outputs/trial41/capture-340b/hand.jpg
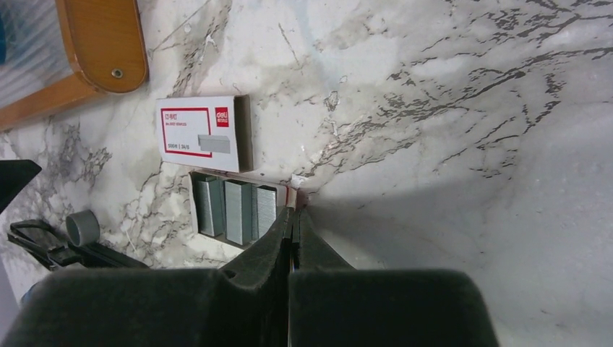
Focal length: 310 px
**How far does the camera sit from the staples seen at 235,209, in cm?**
about 17.5 cm

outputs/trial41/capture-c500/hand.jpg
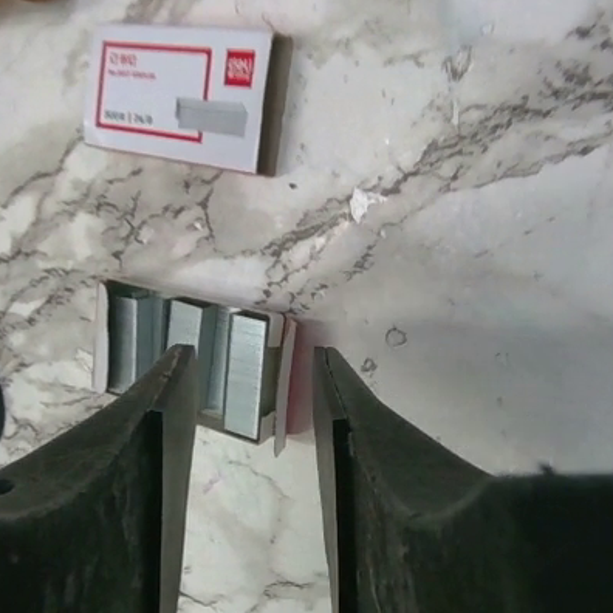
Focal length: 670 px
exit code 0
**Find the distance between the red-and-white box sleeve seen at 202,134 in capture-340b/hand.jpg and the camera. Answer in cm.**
about 17.1 cm

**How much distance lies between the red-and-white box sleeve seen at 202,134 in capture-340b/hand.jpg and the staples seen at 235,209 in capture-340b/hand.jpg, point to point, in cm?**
about 4.5 cm

